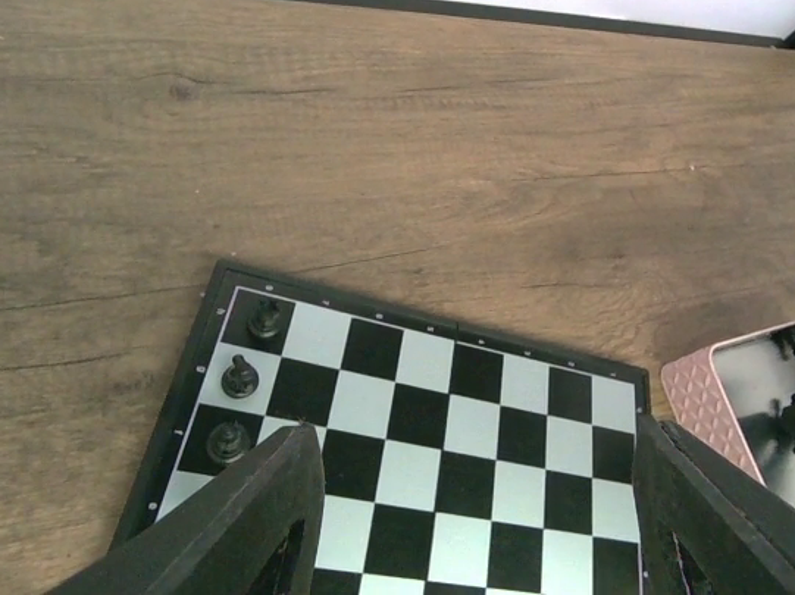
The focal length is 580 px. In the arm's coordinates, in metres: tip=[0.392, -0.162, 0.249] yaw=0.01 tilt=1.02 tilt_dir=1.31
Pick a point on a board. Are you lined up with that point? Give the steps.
Board: at (478, 447)
Where the gripper would land, going straight down: (295, 541)
Offset right in the image ≈ 0.091 m
Offset up in the image ≈ 0.048 m
Image right, in the arm's axes = (cos(yaw), sin(yaw)) = (cos(0.01), sin(0.01)) = (1.000, 0.010)
Image up, in the arm's axes = (-sin(yaw), cos(yaw)) = (-0.010, 1.000)
Move = offset right × image right + offset up × image up = 0.091 × (1.000, 0.010) + 0.048 × (-0.010, 1.000) = (0.091, 0.049) m
Target = tip + move = (0.392, -0.162) + (0.091, 0.049) = (0.483, -0.113) m
Length of the move = √(0.091² + 0.049²) = 0.103 m
Lined up (within 0.02 m)? 0.103 ≥ 0.02, so no
